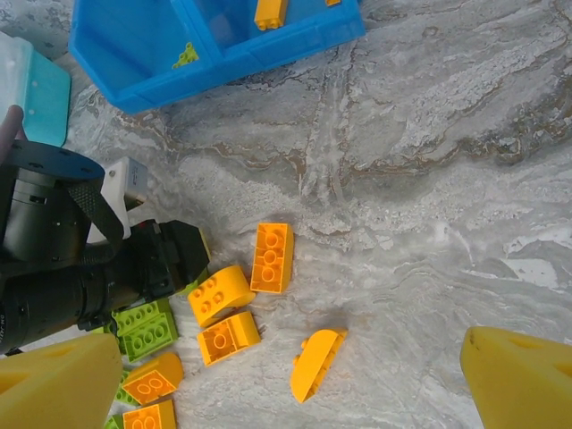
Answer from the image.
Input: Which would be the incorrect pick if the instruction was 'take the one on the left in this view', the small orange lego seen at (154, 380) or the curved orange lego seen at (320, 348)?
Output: the curved orange lego
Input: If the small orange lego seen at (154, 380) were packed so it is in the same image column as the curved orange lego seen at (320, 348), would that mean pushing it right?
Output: yes
